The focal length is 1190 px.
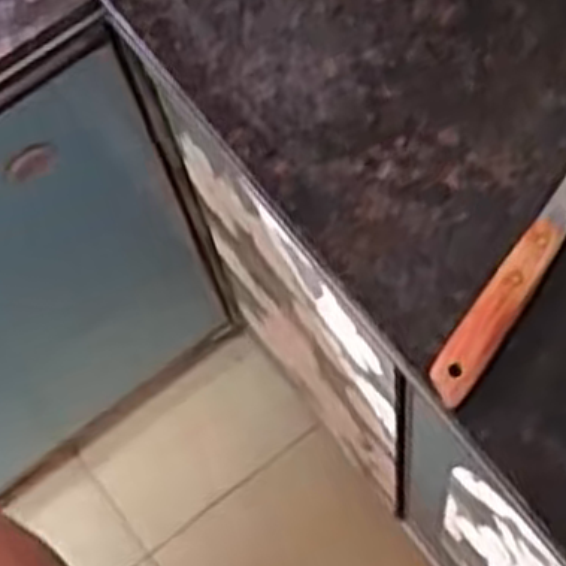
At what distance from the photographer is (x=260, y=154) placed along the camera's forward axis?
2.376 feet

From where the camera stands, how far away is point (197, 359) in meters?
1.468

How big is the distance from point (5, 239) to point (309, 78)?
913mm

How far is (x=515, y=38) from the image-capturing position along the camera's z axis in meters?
0.750

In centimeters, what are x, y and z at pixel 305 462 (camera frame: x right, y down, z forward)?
(2.8, 21.9, 144.6)

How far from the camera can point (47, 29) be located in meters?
0.777

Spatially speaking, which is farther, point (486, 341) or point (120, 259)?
point (120, 259)

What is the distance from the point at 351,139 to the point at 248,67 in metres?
0.079

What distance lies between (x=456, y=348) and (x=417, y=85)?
18.3cm

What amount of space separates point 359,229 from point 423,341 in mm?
82

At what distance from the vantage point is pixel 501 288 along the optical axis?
66.4cm

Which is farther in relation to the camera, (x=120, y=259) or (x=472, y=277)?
(x=120, y=259)

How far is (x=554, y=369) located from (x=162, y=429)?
34.14 inches

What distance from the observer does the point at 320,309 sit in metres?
0.912

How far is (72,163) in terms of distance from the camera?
5.012 feet

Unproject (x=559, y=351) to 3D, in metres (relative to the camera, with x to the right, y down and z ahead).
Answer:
(0.158, 0.039, 0.671)

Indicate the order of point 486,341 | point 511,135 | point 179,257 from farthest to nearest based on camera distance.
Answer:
point 179,257, point 511,135, point 486,341

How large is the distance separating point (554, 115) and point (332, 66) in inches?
5.55

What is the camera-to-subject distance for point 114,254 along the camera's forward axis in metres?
1.575

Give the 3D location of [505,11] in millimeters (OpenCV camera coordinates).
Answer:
(142, -173, 757)

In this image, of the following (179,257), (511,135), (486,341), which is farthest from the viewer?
(179,257)

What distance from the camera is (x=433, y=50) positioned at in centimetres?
75.2

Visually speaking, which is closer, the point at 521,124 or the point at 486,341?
the point at 486,341
